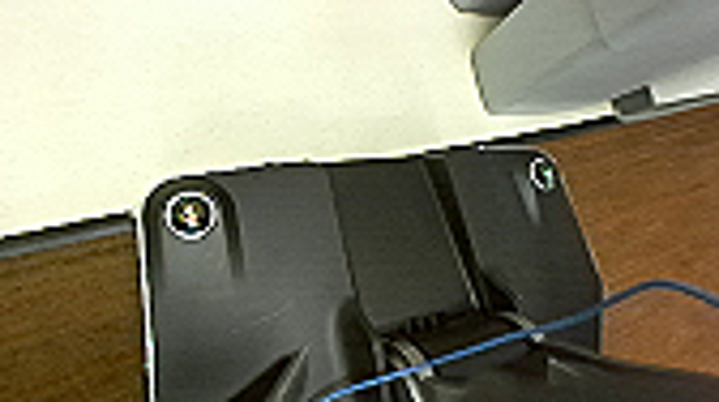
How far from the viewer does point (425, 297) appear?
53.4 centimetres

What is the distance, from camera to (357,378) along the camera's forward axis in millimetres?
435

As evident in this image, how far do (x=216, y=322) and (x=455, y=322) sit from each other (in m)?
0.28

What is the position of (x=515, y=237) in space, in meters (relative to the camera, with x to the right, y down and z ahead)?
(0.238, 0.055, 0.592)

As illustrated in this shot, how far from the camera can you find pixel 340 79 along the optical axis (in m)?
0.82

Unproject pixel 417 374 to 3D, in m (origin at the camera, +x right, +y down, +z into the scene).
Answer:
(0.057, 0.171, 0.384)

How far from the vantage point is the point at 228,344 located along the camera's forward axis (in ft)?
1.40

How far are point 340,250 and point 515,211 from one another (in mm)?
296

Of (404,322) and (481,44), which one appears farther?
(481,44)

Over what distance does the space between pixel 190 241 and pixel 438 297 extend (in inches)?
12.98

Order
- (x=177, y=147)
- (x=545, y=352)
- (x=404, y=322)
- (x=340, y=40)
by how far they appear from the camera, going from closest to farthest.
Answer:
(x=545, y=352), (x=404, y=322), (x=177, y=147), (x=340, y=40)

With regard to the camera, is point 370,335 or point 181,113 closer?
point 370,335

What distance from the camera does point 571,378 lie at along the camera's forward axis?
30.8 centimetres

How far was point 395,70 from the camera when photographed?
916mm

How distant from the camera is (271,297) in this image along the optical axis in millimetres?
451

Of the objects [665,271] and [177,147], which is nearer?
[177,147]

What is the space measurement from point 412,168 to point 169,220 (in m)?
0.36

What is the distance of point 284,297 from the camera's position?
0.46 meters

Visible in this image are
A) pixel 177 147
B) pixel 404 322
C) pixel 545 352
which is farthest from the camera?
pixel 177 147

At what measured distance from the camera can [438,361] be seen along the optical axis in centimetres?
38.2

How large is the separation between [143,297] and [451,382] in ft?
1.07

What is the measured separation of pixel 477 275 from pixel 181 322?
1.257 ft

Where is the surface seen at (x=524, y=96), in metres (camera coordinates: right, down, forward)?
(0.387, -0.247, 0.911)
